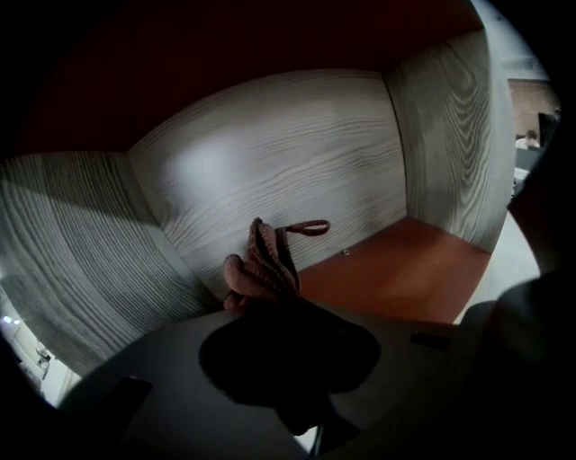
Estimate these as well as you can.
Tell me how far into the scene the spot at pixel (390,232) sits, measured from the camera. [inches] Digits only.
6.2
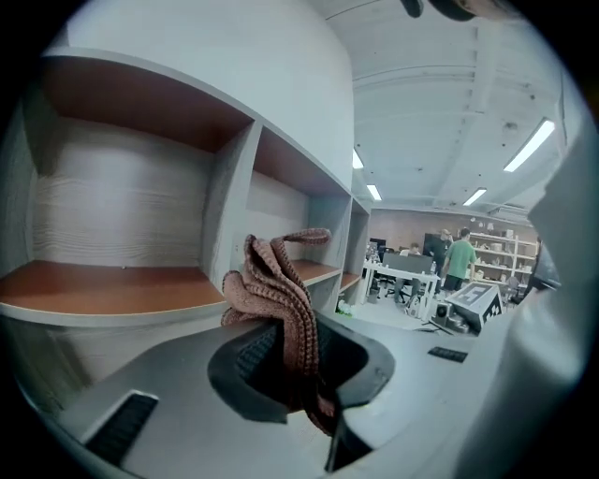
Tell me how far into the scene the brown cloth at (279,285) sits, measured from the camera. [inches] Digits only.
3.5
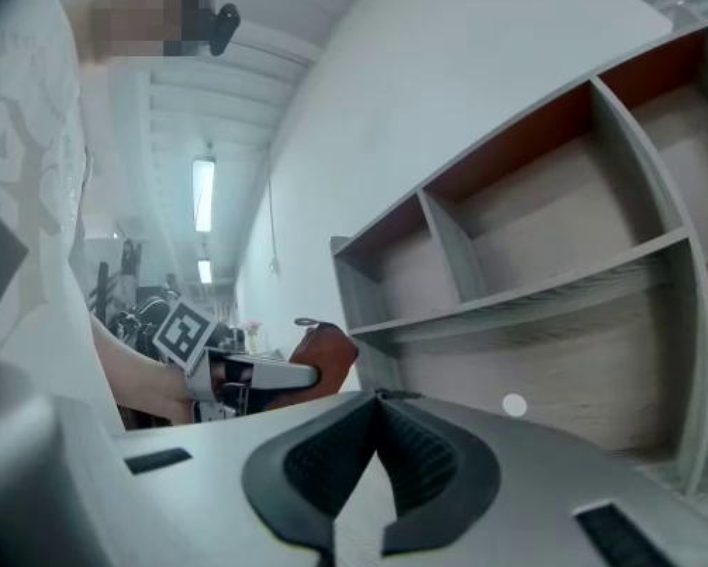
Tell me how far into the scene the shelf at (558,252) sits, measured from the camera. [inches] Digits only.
10.3
